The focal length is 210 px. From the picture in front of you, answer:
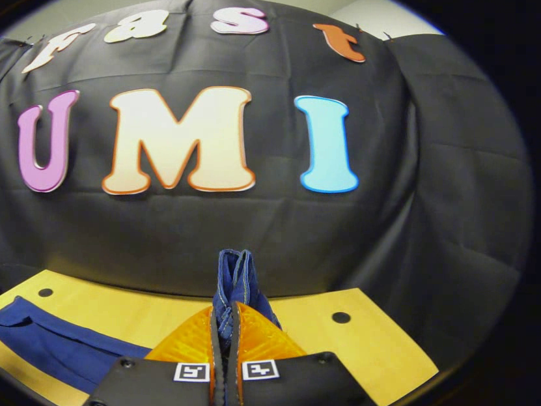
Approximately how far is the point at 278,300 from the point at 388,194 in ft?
1.657

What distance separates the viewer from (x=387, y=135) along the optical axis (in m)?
0.576

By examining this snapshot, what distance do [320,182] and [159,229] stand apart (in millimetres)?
411

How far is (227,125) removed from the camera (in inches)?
17.65

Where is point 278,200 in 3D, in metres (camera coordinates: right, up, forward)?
(0.019, 0.007, 0.490)

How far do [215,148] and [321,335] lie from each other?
0.559 m

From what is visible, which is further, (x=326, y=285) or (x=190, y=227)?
(x=326, y=285)

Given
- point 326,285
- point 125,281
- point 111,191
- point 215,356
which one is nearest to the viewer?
point 215,356

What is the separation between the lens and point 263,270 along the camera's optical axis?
0.509m

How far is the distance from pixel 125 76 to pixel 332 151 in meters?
0.607

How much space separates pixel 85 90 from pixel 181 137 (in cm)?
36.2

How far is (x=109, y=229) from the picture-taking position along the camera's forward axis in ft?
1.273

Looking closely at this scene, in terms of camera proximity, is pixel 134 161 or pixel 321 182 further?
pixel 321 182

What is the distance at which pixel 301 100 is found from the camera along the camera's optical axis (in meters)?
0.500

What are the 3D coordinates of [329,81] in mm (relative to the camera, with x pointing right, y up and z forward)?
(208, 421, 526)

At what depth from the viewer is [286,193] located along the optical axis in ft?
1.620

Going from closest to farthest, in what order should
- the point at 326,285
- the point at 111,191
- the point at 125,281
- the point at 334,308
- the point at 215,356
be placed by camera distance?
the point at 215,356
the point at 111,191
the point at 125,281
the point at 334,308
the point at 326,285

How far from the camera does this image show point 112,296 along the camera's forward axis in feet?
1.272

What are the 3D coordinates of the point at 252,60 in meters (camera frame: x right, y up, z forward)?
(-0.020, 0.466, 0.468)

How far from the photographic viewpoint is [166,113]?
1.323ft

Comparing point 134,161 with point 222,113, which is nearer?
point 134,161

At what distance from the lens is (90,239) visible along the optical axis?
376mm

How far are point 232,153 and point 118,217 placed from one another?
326 millimetres
